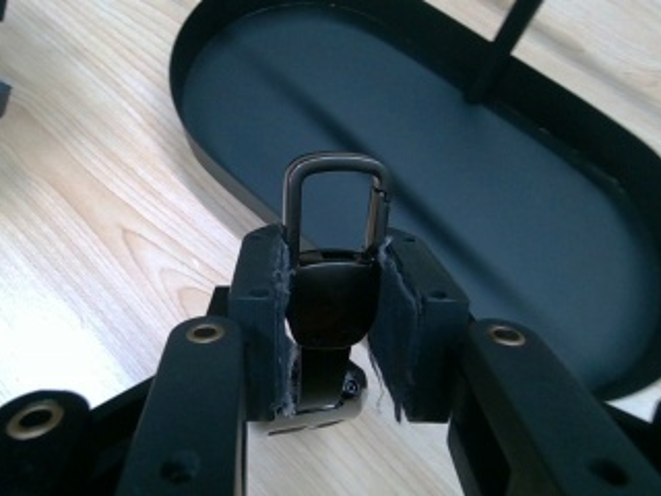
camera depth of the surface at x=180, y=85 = 0.255 m.
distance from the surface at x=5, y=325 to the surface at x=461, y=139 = 0.261 m.
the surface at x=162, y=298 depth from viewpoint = 0.219 m.
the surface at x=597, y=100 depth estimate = 0.288 m.
